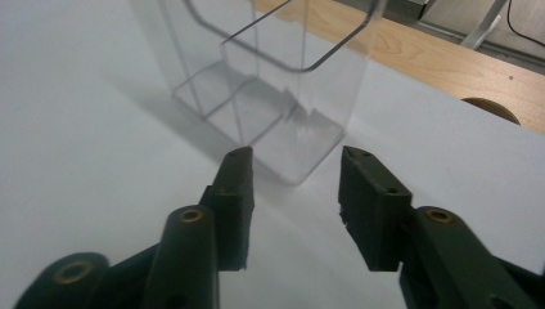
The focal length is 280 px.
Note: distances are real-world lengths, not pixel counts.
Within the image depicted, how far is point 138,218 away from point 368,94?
17.8 cm

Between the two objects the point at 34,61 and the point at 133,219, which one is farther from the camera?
the point at 34,61

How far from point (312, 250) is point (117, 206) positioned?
0.117 meters

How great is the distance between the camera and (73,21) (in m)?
0.283

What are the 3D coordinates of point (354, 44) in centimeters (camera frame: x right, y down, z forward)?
(3.5, -4.6, 11.7)

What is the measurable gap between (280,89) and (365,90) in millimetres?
123

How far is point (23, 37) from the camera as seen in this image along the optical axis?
26.8cm

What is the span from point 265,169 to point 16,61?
253mm

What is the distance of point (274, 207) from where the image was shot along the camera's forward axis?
0.162 meters

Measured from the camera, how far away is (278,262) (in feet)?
0.475

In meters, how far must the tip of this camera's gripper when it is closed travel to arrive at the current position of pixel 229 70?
0.056

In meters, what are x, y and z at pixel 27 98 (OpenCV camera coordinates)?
(-0.195, -0.044, 0.221)

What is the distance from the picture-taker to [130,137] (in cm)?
19.5

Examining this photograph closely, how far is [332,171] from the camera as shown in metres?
0.174

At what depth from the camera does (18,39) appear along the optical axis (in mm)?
267

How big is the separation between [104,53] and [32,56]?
0.065 metres

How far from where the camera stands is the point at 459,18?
1388 millimetres

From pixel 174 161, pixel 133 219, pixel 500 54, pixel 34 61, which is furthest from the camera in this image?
pixel 500 54

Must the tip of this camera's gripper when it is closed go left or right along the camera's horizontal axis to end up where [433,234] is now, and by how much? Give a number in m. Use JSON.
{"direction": "right", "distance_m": 0.027}

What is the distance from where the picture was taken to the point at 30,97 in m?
0.222

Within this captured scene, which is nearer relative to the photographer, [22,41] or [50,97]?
[50,97]

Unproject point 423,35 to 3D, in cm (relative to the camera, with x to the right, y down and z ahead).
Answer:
(15.6, -12.2, 28.6)

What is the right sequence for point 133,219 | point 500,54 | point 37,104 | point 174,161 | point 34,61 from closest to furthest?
1. point 133,219
2. point 174,161
3. point 37,104
4. point 34,61
5. point 500,54

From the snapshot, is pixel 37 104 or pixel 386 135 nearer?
pixel 386 135

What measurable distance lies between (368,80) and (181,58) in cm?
14.1

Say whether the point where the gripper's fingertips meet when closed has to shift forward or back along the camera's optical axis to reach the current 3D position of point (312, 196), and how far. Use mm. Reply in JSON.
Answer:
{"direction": "forward", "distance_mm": 53}

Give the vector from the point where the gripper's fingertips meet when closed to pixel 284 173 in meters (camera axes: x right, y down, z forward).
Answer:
(-0.001, 0.005, 0.059)
